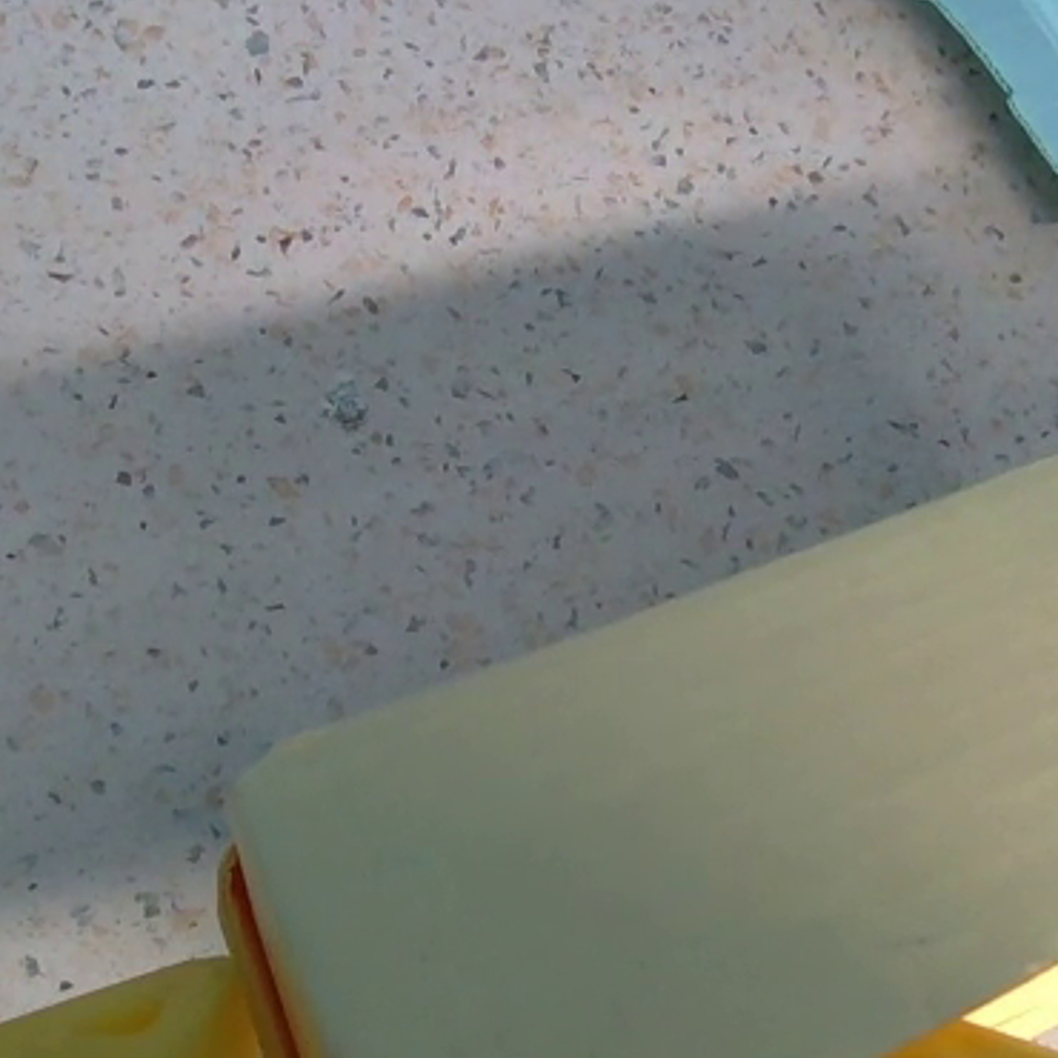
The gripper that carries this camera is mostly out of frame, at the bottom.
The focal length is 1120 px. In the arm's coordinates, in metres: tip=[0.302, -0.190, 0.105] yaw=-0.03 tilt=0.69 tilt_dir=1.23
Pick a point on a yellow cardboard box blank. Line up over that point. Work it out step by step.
Yellow cardboard box blank: at (1016, 744)
Going straight down, the gripper lands at: (495, 1025)
Gap right in the picture ≈ 0.038 m
Gap up in the picture ≈ 0.023 m
Picture right, in the arm's axes = (cos(yaw), sin(yaw)) = (cos(-0.03), sin(-0.03)) = (1.000, -0.030)
Picture up, in the arm's axes = (-sin(yaw), cos(yaw)) = (0.030, 1.000)
Move = gap right × picture right + gap up × picture up = 0.038 × (1.000, -0.030) + 0.023 × (0.030, 1.000) = (0.039, 0.022) m
Target = tip + move = (0.302, -0.190) + (0.039, 0.022) = (0.341, -0.168) m
Length of the move = √(0.039² + 0.022²) = 0.045 m
Already lined up (within 0.02 m)? 0.045 ≥ 0.02, so no
